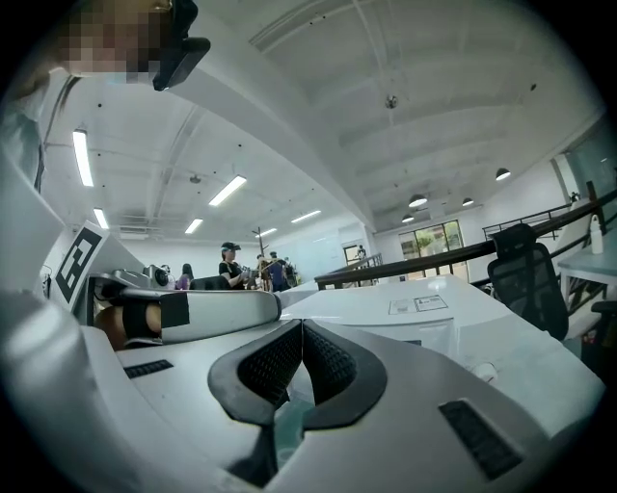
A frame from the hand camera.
Seen from the camera, pixel (244, 363) lies at a depth of 0.05 m.
Measured from the camera, the farther of the microwave near (415, 319) and pixel (301, 359) is the microwave near (415, 319).
Pixel (380, 183) sits 4.13 m from the camera.
The camera's distance to pixel (329, 178) is greater than its distance to pixel (294, 131) by 0.72 m.
Pixel (370, 161) appears at a camera distance of 3.28 m.
Seen from the camera, pixel (202, 180) lies at a depth of 2.91 m.
